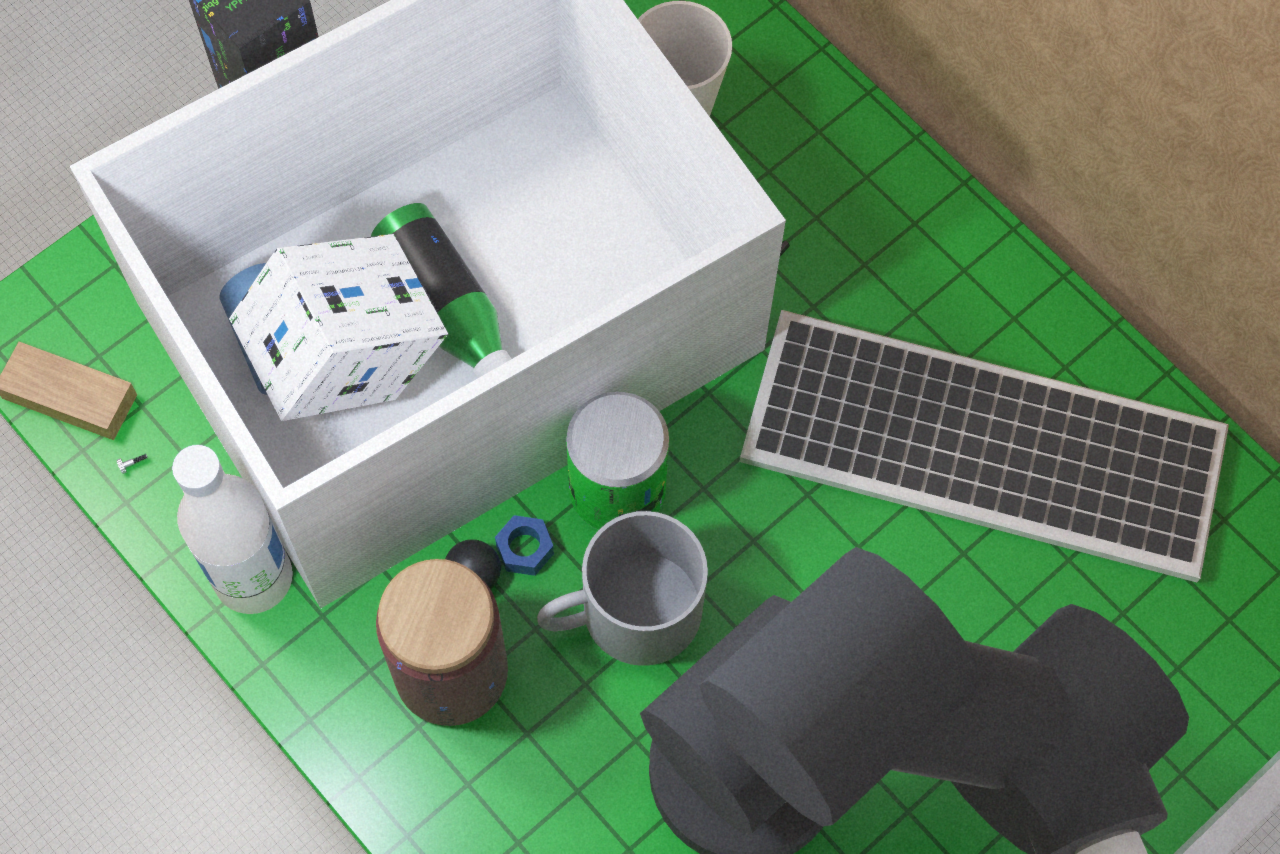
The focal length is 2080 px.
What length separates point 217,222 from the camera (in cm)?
160.3

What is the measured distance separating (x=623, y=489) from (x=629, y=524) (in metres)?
0.031

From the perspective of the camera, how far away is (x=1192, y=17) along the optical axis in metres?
1.380

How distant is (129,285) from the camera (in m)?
1.609

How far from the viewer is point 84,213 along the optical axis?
2.505 meters

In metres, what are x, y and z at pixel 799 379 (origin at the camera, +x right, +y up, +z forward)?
(0.124, 0.037, 1.621)

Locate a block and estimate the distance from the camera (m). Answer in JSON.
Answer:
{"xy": [66, 390], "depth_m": 1.600}

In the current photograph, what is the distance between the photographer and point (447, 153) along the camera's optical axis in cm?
170.5

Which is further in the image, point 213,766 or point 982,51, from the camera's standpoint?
point 213,766

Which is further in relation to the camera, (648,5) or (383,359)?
(648,5)

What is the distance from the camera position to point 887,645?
1.122 meters

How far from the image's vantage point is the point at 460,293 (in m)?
1.599

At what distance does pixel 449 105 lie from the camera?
5.428 feet

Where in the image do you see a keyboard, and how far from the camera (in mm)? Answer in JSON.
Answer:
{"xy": [987, 445], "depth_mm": 1599}

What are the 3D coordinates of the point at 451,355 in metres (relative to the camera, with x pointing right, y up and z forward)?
(-0.148, 0.056, 1.637)

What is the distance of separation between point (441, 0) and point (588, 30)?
12.3 cm

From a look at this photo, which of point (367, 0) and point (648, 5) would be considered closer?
point (648, 5)

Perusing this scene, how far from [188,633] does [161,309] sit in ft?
0.899

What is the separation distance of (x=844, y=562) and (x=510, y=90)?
2.186ft
